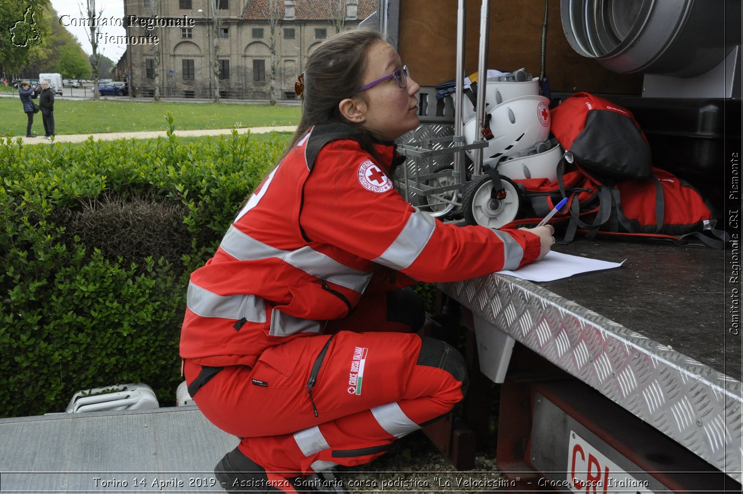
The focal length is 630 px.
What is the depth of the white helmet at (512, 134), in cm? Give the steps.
Opposite edges: (465, 139), (549, 103)
True size ≈ 39.5 cm
Size in the image = sqrt((549 - 465)^2 + (139 - 103)^2) = 91 px
Distance from the camera = focal length * true size / size in the image = 630 * 39.5 / 91 = 273.5 cm
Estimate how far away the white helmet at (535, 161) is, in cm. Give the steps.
Opposite edges: (499, 173), (563, 152)
True size ≈ 28.2 cm
Size in the image = sqrt((563 - 499)^2 + (173 - 152)^2) = 67 px
Distance from the camera = focal length * true size / size in the image = 630 * 28.2 / 67 = 265.2 cm
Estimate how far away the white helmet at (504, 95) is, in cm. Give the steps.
Opposite edges: (462, 106), (538, 78)
True size ≈ 36.6 cm
Size in the image = sqrt((538 - 462)^2 + (106 - 78)^2) = 81 px
Distance from the camera = focal length * true size / size in the image = 630 * 36.6 / 81 = 284.7 cm
